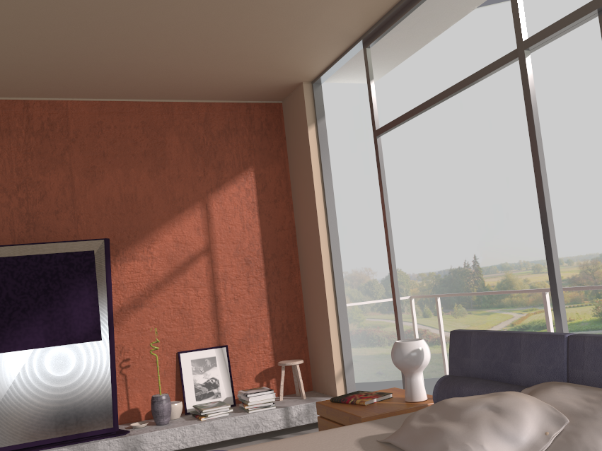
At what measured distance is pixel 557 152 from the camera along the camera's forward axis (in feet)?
68.7

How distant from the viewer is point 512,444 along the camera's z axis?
6.88 ft

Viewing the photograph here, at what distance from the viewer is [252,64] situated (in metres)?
5.26

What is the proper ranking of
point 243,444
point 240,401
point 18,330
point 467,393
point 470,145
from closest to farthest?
1. point 467,393
2. point 18,330
3. point 243,444
4. point 240,401
5. point 470,145

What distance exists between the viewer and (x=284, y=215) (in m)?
6.20

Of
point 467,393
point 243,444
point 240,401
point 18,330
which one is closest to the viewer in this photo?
point 467,393

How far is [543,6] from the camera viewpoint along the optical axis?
2137 cm

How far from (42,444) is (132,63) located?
302 centimetres

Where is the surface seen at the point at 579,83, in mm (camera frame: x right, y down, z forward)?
(9285, -4746, 20849)

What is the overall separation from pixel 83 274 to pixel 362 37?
9.53 ft

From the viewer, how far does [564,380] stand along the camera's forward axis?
255 cm

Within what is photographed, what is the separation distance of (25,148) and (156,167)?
110cm

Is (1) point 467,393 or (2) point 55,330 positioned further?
(2) point 55,330

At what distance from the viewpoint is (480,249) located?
2152cm

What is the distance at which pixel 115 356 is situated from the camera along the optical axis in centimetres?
546

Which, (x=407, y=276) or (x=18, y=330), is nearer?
(x=18, y=330)

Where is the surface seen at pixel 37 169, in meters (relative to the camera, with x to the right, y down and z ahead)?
(-2.27, -0.48, 5.44)

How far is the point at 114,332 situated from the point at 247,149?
2.12 meters

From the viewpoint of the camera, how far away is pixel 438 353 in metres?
21.7

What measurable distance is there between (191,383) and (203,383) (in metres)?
0.11

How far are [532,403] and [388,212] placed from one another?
272 centimetres

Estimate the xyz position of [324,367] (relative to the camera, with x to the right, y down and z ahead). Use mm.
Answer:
(216, 1311, 5767)

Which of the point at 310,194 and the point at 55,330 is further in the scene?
the point at 310,194
